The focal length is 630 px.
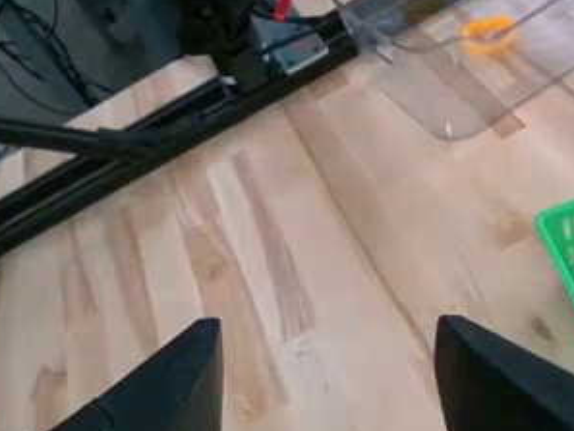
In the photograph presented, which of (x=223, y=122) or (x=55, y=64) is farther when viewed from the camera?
(x=55, y=64)

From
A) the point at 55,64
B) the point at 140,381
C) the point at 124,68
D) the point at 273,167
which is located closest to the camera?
the point at 140,381

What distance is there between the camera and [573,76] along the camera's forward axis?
53.7 centimetres

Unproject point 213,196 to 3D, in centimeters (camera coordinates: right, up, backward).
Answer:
(-7.2, 1.8, -61.9)

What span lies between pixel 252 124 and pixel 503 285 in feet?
1.081

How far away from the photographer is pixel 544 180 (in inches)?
18.93

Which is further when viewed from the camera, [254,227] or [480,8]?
[480,8]

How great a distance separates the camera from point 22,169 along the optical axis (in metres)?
0.787

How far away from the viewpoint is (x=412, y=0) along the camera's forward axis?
67.6 centimetres

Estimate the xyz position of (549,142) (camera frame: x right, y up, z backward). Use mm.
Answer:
(208, 58, -502)

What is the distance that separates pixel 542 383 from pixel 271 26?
25.82 inches

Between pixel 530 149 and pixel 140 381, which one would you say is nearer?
pixel 140 381

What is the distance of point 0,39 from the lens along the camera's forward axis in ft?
5.761

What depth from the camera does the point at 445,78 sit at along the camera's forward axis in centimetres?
51.4

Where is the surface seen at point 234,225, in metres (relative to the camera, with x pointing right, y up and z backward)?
(-0.048, -0.009, -0.580)

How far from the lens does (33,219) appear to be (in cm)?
68.7

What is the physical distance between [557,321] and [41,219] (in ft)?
1.735

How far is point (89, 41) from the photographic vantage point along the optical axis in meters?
2.926

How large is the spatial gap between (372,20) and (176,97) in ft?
0.797

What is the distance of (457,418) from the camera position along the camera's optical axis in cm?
9.5

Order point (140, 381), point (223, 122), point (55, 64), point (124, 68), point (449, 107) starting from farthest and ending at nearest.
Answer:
point (124, 68) → point (55, 64) → point (223, 122) → point (449, 107) → point (140, 381)

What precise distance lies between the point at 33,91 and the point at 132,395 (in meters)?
2.094

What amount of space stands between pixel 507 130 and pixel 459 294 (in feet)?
0.532
